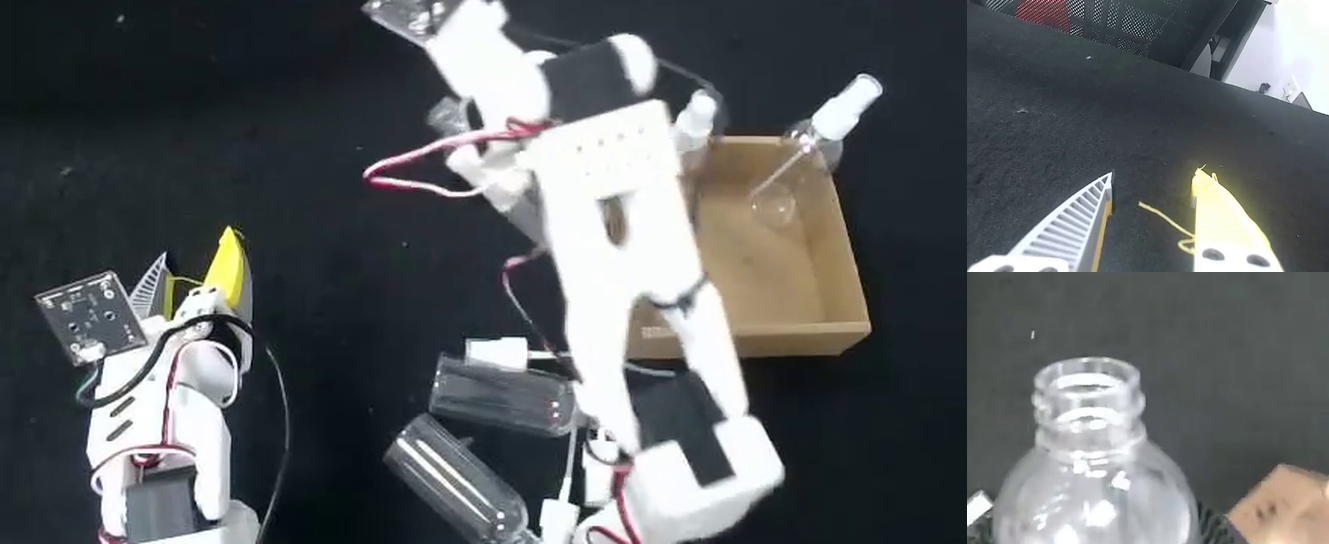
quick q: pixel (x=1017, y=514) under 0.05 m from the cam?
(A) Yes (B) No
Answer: (B) No
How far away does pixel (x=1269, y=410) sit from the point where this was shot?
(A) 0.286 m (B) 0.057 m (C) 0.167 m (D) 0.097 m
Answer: (A) 0.286 m
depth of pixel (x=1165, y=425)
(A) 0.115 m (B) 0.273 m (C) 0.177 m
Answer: (B) 0.273 m
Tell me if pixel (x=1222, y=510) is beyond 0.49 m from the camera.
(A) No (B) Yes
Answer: (A) No
